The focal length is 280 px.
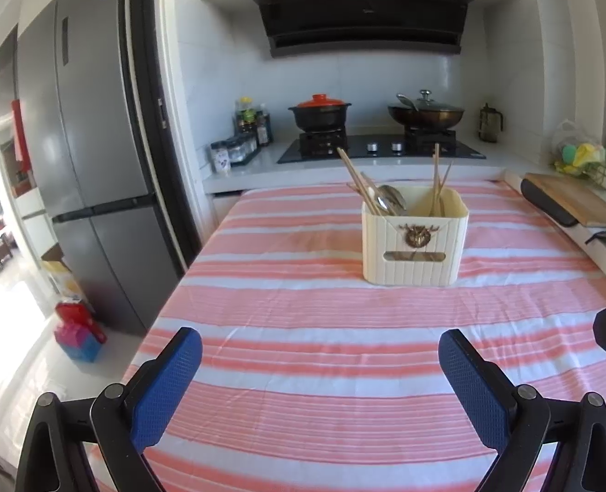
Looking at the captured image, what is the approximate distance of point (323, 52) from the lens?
1.115 meters

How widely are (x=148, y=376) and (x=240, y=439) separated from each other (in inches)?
9.53

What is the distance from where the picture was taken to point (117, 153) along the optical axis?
2.697ft

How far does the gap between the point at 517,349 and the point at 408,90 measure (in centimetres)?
126.6

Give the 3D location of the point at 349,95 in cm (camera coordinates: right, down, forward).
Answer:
(21.5, -72.4, 121.4)

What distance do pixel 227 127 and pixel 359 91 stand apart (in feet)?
2.087

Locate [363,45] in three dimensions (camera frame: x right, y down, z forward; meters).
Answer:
(0.255, -0.888, 1.006)

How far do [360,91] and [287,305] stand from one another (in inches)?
45.99

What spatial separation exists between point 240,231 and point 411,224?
412 mm

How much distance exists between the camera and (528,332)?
298 mm

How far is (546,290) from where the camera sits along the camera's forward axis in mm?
351

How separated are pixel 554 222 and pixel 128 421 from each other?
838 millimetres

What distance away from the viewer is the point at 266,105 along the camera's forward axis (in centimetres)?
127.9

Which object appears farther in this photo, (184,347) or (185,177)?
(185,177)

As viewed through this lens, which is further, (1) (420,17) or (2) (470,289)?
(1) (420,17)

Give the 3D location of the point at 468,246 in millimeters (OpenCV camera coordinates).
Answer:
(326, 0, 493)

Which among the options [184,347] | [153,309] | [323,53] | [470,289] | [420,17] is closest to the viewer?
[184,347]

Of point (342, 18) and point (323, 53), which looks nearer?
point (342, 18)

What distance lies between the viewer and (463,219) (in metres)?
0.353

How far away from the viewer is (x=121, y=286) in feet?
3.877

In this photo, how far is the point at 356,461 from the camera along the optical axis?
0.709 feet

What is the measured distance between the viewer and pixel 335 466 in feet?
0.706

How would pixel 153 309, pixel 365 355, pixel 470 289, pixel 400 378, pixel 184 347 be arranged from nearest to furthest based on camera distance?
pixel 184 347
pixel 400 378
pixel 365 355
pixel 470 289
pixel 153 309
